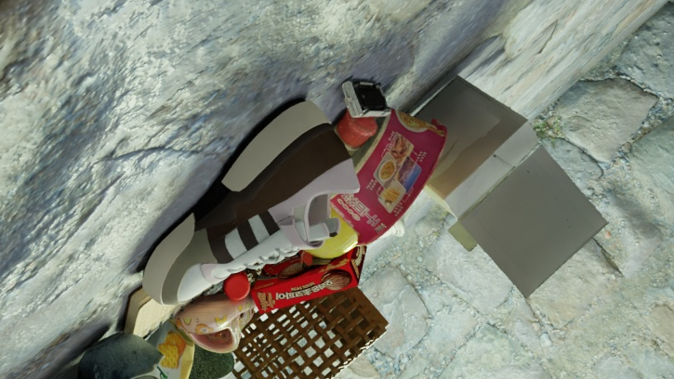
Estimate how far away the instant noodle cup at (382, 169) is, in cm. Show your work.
Edge pixels: (440, 124), (356, 241)
Actual size parallel to the image plane ≈ 17.7 cm
Size in the image = √((440 - 356)² + (241 - 124)²) = 144 px
Focal length ≈ 850 px
Depth = focal length × actual size / size in the image = 850 × 17.7 / 144 = 104.5 cm
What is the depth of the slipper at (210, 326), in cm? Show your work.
Edge pixels: (174, 316), (253, 316)
Actual size parallel to the image plane ≈ 11.3 cm
Size in the image = 253 - 174 = 79 px
Depth = focal length × actual size / size in the image = 850 × 11.3 / 79 = 121.6 cm
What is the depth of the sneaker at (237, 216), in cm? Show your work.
Edge pixels: (329, 119), (158, 302)
Actual size parallel to the image plane ≈ 25.4 cm
Size in the image = √((329 - 158)² + (302 - 119)²) = 250 px
Depth = focal length × actual size / size in the image = 850 × 25.4 / 250 = 86.4 cm
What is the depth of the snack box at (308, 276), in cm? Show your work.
Edge pixels: (250, 294), (363, 262)
Actual size parallel to the image plane ≈ 17.4 cm
Size in the image = √((363 - 250)² + (294 - 262)²) = 117 px
Depth = focal length × actual size / size in the image = 850 × 17.4 / 117 = 126.4 cm
